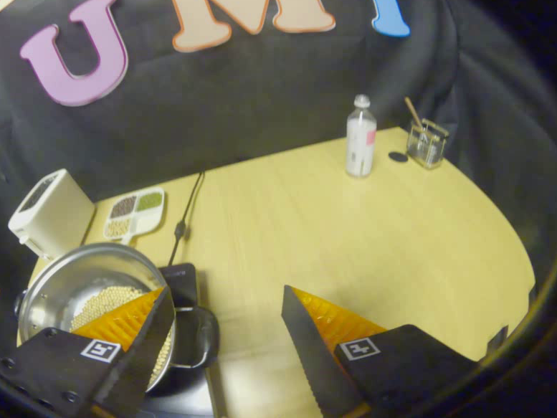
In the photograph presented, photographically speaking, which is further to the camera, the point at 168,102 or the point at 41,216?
the point at 168,102

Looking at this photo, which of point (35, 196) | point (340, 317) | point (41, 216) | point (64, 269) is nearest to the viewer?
point (340, 317)

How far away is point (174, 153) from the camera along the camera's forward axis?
0.509 metres

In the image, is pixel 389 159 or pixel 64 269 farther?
pixel 389 159

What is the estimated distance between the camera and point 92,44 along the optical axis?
22.2 centimetres

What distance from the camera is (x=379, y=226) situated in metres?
0.400

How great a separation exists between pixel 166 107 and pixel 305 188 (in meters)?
0.369

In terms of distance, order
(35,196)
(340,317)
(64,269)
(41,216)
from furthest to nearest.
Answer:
(35,196)
(41,216)
(64,269)
(340,317)

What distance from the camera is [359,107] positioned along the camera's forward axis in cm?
39.0

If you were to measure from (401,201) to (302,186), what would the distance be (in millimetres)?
223

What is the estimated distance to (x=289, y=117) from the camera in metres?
0.523

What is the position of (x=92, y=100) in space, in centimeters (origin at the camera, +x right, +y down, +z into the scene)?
(-39.0, -27.1, 31.8)

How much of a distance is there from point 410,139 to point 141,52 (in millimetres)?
669

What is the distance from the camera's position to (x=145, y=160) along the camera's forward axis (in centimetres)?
49.7

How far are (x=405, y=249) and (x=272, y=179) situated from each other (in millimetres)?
336

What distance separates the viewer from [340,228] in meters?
0.409

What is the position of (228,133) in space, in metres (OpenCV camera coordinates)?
(-0.115, -0.205, 0.512)

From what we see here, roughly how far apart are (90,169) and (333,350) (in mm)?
653

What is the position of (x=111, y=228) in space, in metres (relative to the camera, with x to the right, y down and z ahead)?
(-0.375, 0.057, 0.419)

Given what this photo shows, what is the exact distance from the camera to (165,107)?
41.2cm

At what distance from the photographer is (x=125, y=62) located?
29.0 cm

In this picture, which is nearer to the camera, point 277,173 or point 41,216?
point 41,216

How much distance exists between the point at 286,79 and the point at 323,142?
0.229 m
